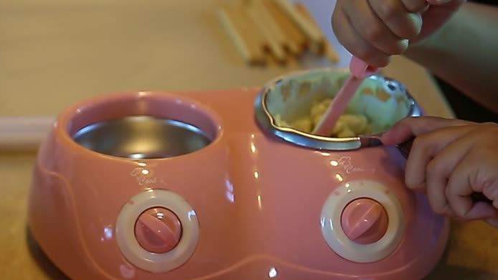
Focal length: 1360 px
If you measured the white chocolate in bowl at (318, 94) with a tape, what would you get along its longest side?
approximately 4 inches

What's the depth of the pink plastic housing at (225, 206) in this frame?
approximately 31 inches

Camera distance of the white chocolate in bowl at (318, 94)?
approximately 34 inches

